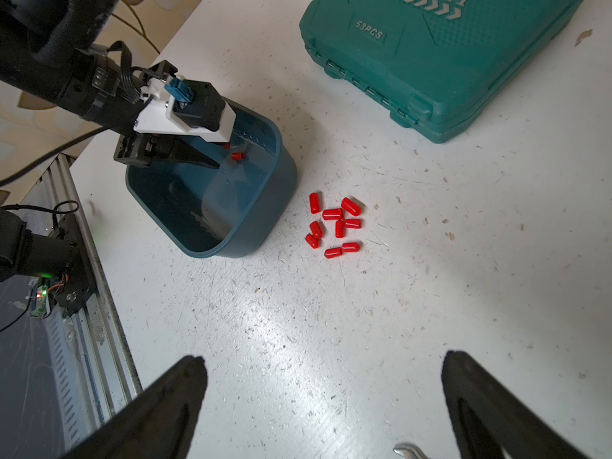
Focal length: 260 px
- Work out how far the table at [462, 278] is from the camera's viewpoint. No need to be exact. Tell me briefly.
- Maybe 9 in.
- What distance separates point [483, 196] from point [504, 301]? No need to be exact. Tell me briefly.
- Straight line: 3 in.
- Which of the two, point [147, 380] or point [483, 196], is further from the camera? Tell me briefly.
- It would be point [147, 380].
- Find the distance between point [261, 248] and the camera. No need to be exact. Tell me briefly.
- About 13 in.
